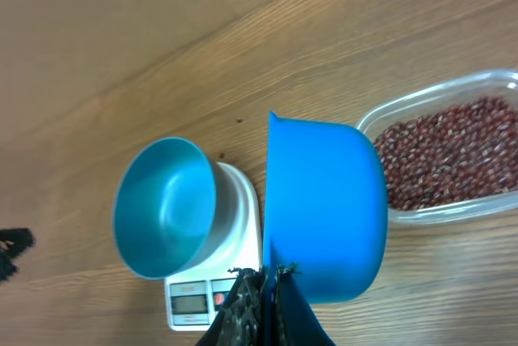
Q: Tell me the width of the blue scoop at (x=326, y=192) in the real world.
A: 4.2 cm
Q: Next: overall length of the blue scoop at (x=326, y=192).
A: 6.5 cm
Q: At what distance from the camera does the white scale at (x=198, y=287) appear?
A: 41.0 cm
